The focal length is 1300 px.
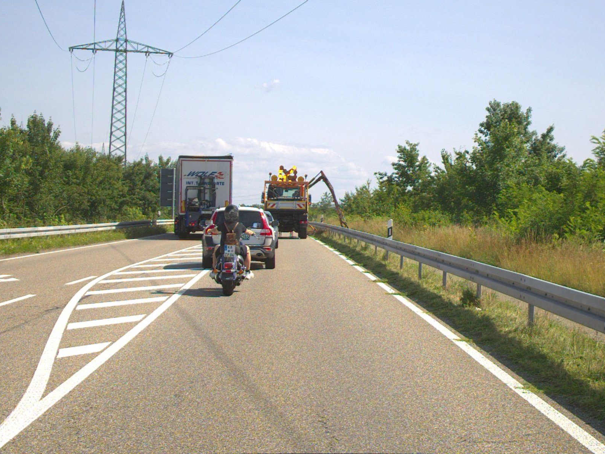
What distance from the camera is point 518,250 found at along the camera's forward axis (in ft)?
112

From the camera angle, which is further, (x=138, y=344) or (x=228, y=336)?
(x=228, y=336)

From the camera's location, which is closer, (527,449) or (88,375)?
(527,449)

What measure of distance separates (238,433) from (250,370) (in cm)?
336

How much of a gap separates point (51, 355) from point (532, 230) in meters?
26.2

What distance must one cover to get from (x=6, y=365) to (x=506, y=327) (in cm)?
635

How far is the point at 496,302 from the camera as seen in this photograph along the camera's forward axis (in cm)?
1903

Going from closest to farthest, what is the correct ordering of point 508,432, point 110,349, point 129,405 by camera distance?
point 508,432, point 129,405, point 110,349

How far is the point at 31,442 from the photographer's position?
27.6 feet

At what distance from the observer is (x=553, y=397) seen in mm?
10695

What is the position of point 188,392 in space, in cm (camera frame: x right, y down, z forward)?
(-95, 136, 1076)

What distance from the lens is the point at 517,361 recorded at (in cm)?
1302

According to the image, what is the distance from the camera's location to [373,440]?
28.3ft

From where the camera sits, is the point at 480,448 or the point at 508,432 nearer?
the point at 480,448

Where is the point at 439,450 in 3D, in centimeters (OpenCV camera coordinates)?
(88, 142, 828)

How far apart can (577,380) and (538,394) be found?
0.76 metres

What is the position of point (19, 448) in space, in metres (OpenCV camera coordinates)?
(-1.81, 1.40, 8.28)

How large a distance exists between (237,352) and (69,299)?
767 cm

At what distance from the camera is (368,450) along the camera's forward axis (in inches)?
324

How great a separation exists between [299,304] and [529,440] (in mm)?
12105

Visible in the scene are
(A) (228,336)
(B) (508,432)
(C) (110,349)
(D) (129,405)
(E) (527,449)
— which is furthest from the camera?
(A) (228,336)

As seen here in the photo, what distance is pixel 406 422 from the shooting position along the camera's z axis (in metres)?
9.33

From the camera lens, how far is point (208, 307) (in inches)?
780
